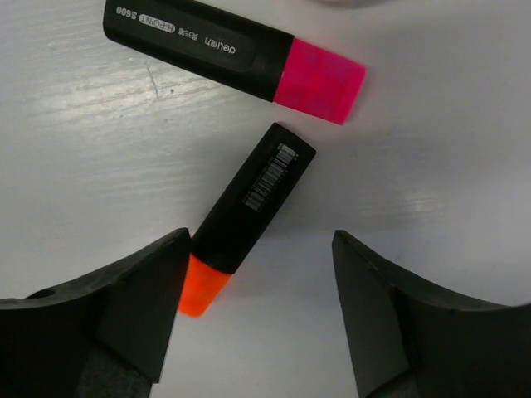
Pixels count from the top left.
> How far is it, along the gripper's heading, from the fingertips to the pink highlighter at pixel (233, 50)? A rough figure will do. Reply in plain English.
The along-axis distance from the fingertips to the pink highlighter at pixel (233, 50) works out to 4 centimetres.
> Find the left/right offset of the pink highlighter at pixel (233, 50) relative to the tips of the gripper. A rough figure will do. Reply in plain English.
The lateral offset of the pink highlighter at pixel (233, 50) from the gripper fingertips is 1 centimetre to the left.
